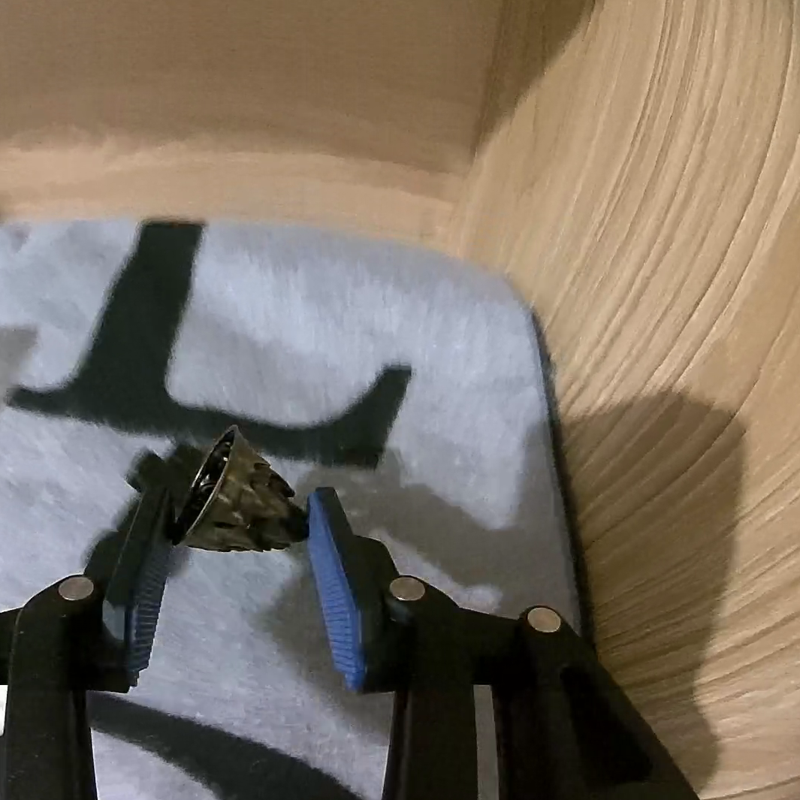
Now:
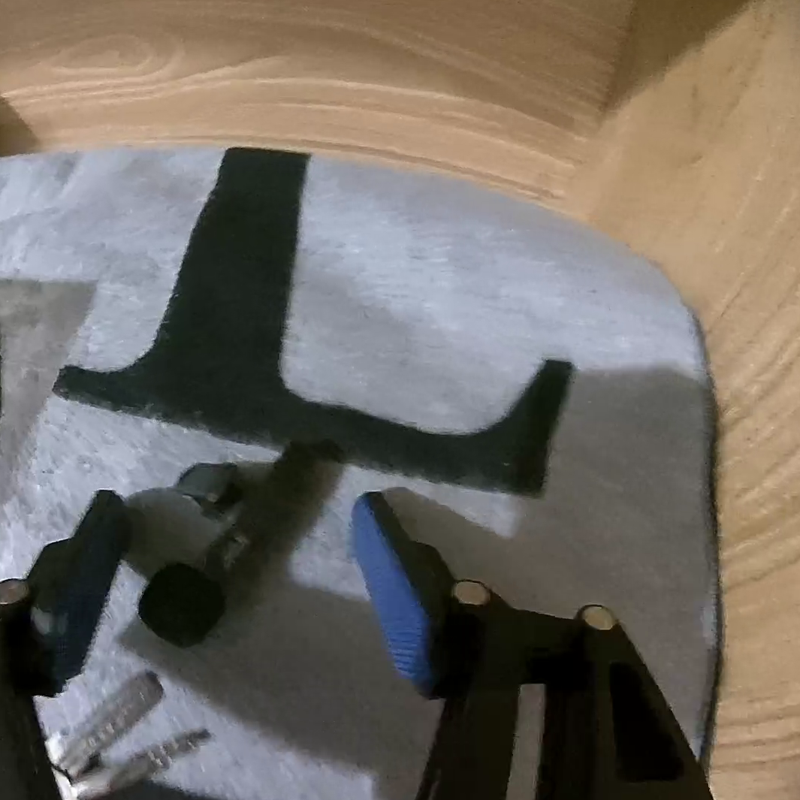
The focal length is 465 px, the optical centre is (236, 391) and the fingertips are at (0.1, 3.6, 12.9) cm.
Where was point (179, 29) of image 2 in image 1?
[109, 119]
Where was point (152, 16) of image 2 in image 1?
[88, 108]
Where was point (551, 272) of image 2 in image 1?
[395, 297]
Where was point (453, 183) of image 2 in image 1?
[318, 234]
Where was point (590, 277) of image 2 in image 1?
[432, 297]
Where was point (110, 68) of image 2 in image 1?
[56, 151]
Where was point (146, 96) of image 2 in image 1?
[84, 175]
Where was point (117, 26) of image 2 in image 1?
[63, 116]
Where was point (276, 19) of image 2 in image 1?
[185, 108]
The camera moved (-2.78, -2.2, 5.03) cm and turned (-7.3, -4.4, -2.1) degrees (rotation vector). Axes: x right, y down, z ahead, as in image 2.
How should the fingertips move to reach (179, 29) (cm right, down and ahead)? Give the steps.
Match in image 1: (109, 119)
Lens distortion: too large to triangulate
Depth by eye ≈ 19.3 cm
Right of the camera ≈ -3.1 cm
Down from the camera ≈ -19.5 cm
Offset = (right, down, depth) − fingertips = (-3.1, -19.5, 19.3) − (0.1, 3.6, 12.9) = (-3.2, -23.1, 6.4) cm
Would closing now pinch that exact spot? no
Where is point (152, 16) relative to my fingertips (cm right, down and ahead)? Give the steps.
Match in image 1: (88, 108)
Lens distortion: too large to triangulate
Depth by eye ≈ 18.7 cm
Right of the camera ≈ -4.6 cm
Down from the camera ≈ -20.2 cm
Offset = (right, down, depth) − fingertips = (-4.6, -20.2, 18.7) − (0.1, 3.6, 12.9) = (-4.7, -23.8, 5.8) cm
Would closing now pinch that exact spot? no
